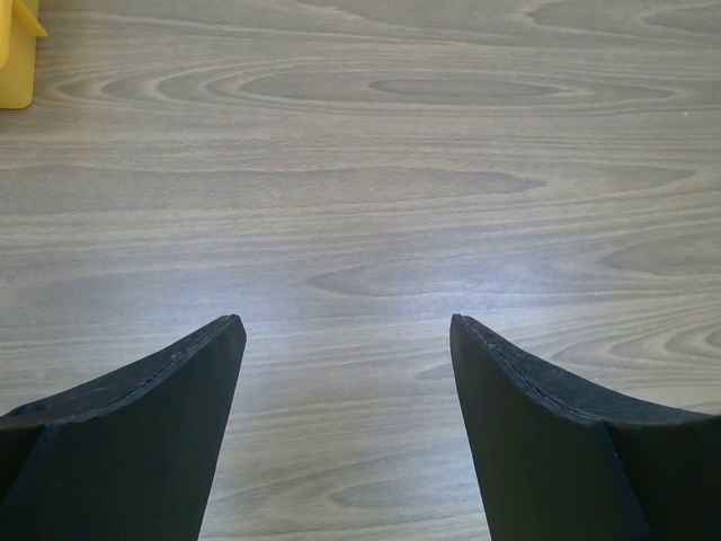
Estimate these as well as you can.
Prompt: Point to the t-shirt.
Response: I can't spot any t-shirt.

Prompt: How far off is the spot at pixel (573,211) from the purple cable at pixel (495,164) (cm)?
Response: The camera can't see the purple cable from here.

